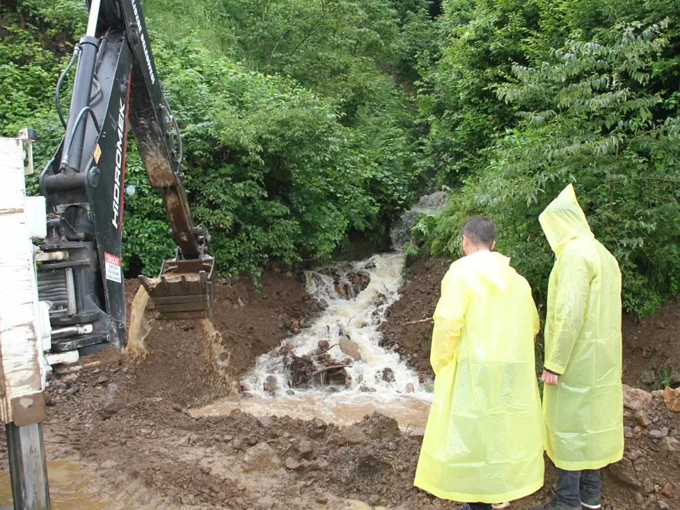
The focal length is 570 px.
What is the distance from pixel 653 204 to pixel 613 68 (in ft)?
4.83

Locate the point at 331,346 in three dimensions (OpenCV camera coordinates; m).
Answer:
(-0.12, 1.33, 8.28)

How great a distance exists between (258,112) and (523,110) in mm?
4696

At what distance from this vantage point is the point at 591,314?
127 inches

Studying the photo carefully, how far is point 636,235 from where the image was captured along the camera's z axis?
230 inches

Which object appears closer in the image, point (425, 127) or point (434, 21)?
point (425, 127)

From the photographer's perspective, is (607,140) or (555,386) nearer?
(555,386)

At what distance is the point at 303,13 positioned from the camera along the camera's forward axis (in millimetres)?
13723

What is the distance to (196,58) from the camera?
420 inches

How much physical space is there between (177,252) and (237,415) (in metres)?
1.74

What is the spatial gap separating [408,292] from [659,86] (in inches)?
191

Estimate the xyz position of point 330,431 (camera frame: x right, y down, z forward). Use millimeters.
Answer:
(-73, 1482, 4776)

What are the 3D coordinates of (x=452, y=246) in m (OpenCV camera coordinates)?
(1.49, -0.11, 7.46)

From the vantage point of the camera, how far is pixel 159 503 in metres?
3.73

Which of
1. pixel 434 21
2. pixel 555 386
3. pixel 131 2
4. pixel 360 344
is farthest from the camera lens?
pixel 434 21

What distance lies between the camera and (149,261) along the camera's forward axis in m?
8.03

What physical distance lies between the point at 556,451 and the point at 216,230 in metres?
6.53

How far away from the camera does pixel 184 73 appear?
9.44 meters

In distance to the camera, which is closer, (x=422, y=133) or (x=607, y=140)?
(x=607, y=140)

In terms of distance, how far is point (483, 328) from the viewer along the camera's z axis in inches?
121

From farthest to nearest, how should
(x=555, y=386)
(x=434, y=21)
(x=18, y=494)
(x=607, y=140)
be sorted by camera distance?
(x=434, y=21) → (x=607, y=140) → (x=555, y=386) → (x=18, y=494)

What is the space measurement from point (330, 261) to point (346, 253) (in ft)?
2.01

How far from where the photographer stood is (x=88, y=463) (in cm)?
436
